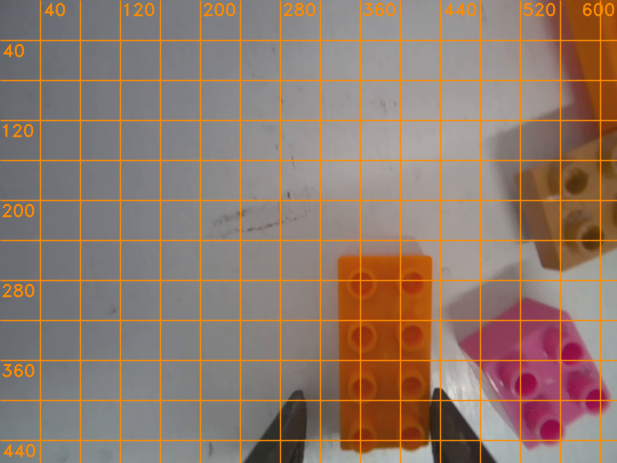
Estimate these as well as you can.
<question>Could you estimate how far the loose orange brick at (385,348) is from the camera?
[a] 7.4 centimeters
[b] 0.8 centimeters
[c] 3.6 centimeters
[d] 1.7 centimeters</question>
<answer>a</answer>
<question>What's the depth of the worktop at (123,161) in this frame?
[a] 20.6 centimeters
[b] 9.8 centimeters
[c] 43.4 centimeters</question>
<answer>b</answer>
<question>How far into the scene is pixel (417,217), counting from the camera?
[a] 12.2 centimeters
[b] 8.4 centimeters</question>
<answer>b</answer>
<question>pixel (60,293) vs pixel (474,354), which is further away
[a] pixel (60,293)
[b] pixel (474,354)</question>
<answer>a</answer>
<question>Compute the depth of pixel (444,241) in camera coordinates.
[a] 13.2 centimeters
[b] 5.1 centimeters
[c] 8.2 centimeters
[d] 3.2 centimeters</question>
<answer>c</answer>
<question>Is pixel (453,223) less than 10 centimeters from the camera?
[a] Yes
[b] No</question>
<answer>a</answer>
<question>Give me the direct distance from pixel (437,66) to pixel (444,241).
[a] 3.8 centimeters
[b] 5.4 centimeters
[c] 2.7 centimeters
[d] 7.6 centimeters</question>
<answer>b</answer>
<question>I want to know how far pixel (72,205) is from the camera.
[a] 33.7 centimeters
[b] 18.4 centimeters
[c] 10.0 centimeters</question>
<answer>c</answer>
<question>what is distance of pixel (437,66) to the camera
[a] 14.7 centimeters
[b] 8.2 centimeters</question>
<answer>b</answer>
